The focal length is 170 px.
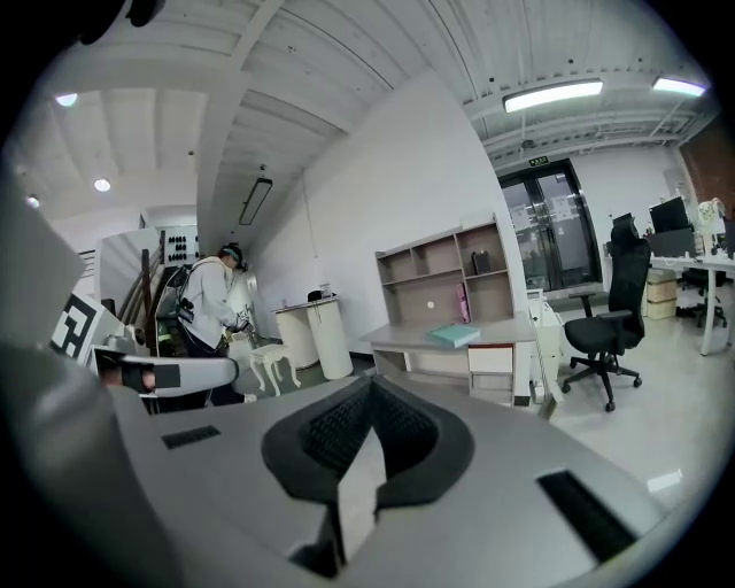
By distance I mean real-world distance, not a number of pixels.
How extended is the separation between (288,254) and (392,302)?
199.6 centimetres

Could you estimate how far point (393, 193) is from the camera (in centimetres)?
130.0

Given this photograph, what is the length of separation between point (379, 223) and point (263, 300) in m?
3.57

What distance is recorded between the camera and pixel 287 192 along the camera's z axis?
2.41 meters

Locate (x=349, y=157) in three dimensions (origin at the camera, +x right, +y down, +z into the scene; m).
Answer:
(-0.235, -1.389, 1.530)

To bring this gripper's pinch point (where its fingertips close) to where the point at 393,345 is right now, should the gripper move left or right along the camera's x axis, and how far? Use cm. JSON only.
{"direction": "right", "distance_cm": 12.8}

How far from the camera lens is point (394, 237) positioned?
1.36 meters

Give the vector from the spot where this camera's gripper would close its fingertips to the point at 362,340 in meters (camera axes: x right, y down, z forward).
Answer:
(-0.061, 0.272, 1.040)

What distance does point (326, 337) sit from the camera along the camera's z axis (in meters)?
1.41

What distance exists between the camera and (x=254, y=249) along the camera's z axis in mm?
3810

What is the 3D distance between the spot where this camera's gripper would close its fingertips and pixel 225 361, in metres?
0.14

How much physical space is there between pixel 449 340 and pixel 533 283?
10.928ft

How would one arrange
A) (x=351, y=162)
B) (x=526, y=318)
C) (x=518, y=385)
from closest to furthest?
(x=526, y=318)
(x=518, y=385)
(x=351, y=162)

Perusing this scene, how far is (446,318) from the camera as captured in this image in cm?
119.0

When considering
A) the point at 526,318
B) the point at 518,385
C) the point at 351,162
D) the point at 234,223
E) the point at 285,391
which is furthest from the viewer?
the point at 234,223

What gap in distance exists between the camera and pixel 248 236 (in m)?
3.42

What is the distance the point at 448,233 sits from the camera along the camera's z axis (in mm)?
990

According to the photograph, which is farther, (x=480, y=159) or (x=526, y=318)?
(x=480, y=159)

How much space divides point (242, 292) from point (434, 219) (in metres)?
5.60

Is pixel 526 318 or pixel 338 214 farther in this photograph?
pixel 338 214

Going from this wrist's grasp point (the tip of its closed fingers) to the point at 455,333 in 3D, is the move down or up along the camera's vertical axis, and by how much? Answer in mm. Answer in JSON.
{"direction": "down", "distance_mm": 144}

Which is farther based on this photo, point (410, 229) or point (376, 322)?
point (376, 322)

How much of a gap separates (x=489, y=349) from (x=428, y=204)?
1.01 metres

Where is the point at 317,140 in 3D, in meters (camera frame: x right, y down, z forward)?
(-0.657, -1.816, 1.644)

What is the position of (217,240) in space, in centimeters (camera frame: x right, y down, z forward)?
(-349.2, -116.7, 308.1)

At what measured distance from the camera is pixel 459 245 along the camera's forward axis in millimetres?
1057

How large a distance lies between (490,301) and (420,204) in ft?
2.72
